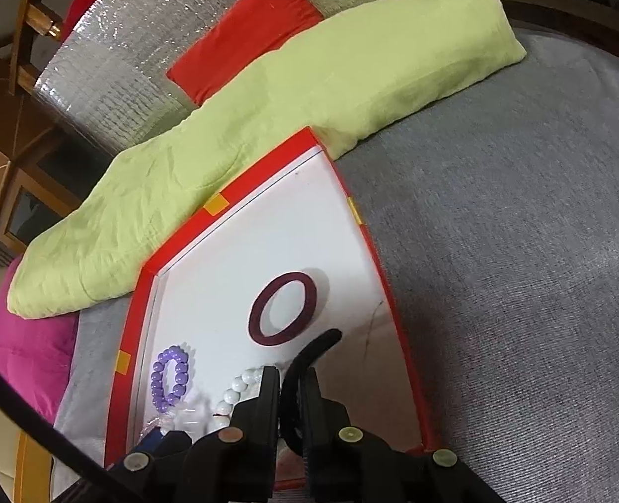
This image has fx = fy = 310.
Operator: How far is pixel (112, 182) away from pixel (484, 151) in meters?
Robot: ~0.630 m
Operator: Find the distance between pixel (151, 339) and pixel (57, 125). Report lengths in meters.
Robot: ~0.961 m
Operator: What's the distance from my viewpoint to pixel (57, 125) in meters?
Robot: ~0.704 m
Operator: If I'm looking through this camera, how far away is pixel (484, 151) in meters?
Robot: ~0.189 m
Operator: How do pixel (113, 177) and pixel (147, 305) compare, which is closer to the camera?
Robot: pixel (147, 305)
